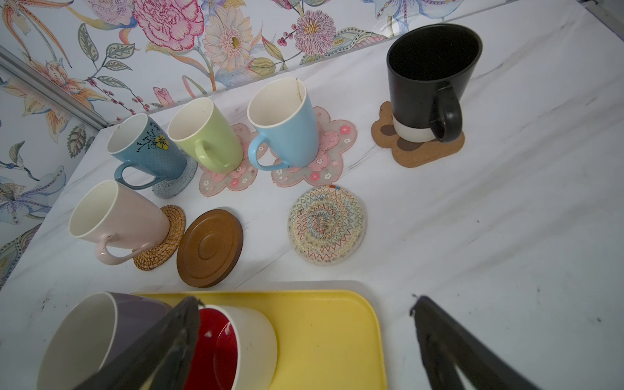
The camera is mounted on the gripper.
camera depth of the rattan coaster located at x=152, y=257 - 36 centimeters
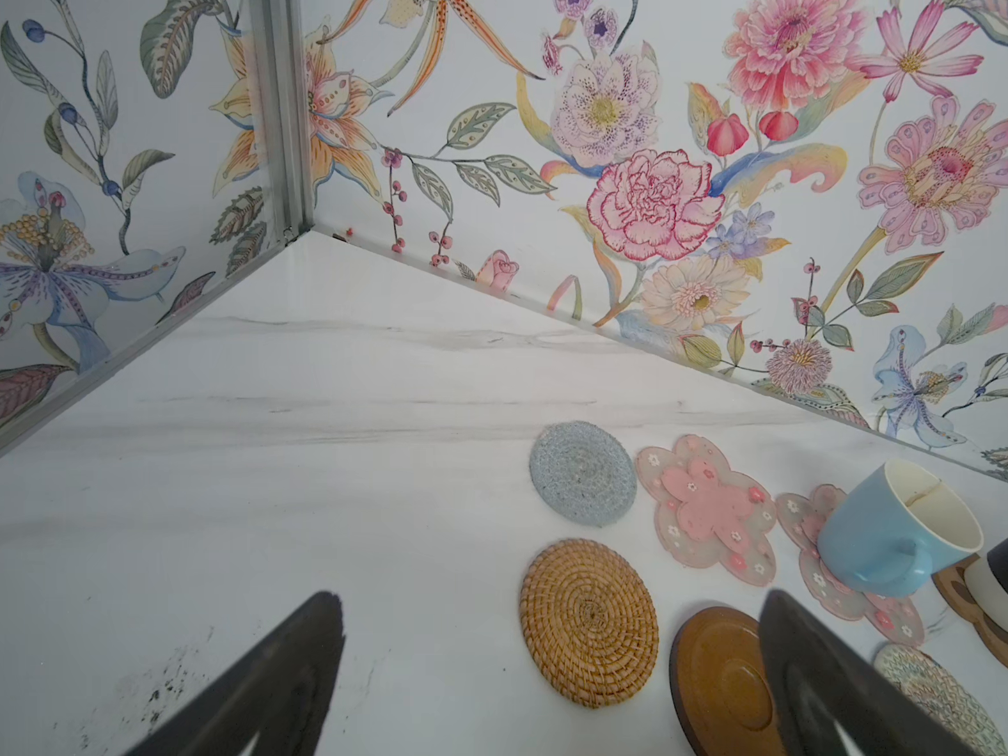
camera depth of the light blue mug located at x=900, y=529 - 35 centimeters
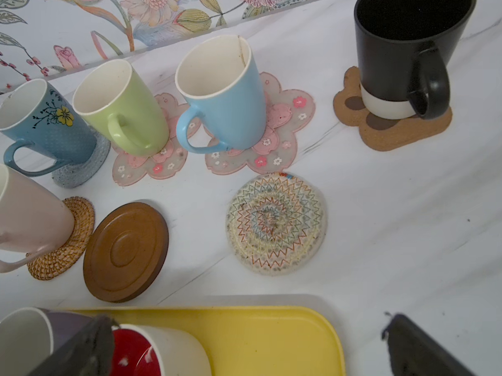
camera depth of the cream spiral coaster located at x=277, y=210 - 29 centimeters
